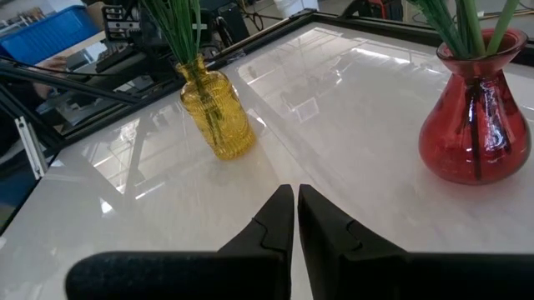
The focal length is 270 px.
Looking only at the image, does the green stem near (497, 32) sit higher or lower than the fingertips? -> higher
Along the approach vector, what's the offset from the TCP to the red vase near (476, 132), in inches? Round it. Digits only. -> 3
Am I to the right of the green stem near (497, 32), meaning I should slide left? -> no
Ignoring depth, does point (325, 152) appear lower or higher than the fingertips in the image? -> higher
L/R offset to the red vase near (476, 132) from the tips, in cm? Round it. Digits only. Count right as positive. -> 13
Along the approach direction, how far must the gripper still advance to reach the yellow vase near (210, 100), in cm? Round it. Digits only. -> 20
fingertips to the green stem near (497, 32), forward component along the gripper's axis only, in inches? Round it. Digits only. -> 3
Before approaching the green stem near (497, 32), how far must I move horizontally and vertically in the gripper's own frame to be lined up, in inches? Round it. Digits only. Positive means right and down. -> 5, -3
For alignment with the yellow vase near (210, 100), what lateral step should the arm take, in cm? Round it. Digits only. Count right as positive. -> -8
